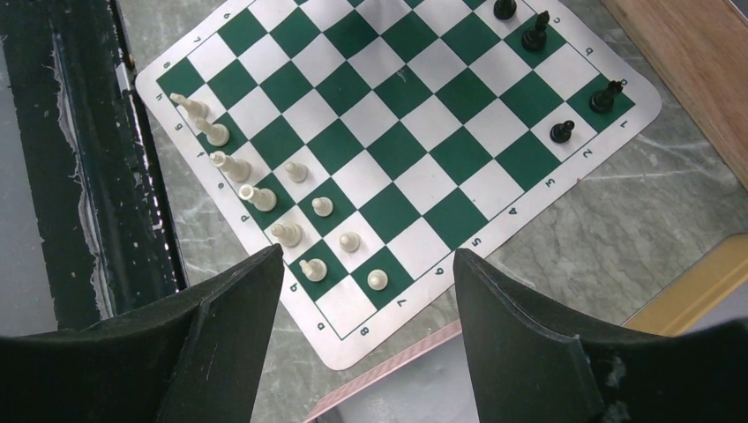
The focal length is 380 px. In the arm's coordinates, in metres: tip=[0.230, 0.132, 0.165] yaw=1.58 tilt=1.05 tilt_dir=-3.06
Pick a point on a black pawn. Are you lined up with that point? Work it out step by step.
Black pawn: pixel (562, 129)
Where the gripper would land if lowered straight down: (400, 267)
Error right in the image ~ 0.126 m
Error up in the image ~ 0.105 m
Image right, in the arm's axes = (cos(yaw), sin(yaw)) = (cos(1.58), sin(1.58)) = (-0.009, 1.000)
Image up, in the arm's axes = (-sin(yaw), cos(yaw)) = (-1.000, -0.009)
Move = error right * image right + error up * image up = 0.126 * (-0.009, 1.000) + 0.105 * (-1.000, -0.009) = (-0.106, 0.125) m
New position = tip + move = (0.230, 0.132) + (-0.106, 0.125) = (0.124, 0.257) m
Distance to move = sqrt((-0.106)**2 + 0.125**2) = 0.164 m
Lined up (within 0.02 m)? 0.164 >= 0.02, so no
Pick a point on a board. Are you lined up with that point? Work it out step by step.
Board: pixel (393, 92)
Where the gripper would land if lowered straight down: (400, 267)
Error right in the image ~ -0.005 m
Error up in the image ~ 0.147 m
Image right, in the arm's axes = (cos(yaw), sin(yaw)) = (cos(1.58), sin(1.58)) = (-0.009, 1.000)
Image up, in the arm's axes = (-sin(yaw), cos(yaw)) = (-1.000, -0.009)
Move = error right * image right + error up * image up = -0.005 * (-0.009, 1.000) + 0.147 * (-1.000, -0.009) = (-0.147, -0.006) m
New position = tip + move = (0.230, 0.132) + (-0.147, -0.006) = (0.083, 0.126) m
Distance to move = sqrt((-0.147)**2 + (-0.006)**2) = 0.147 m
Lined up (within 0.02 m)? 0.147 >= 0.02, so no
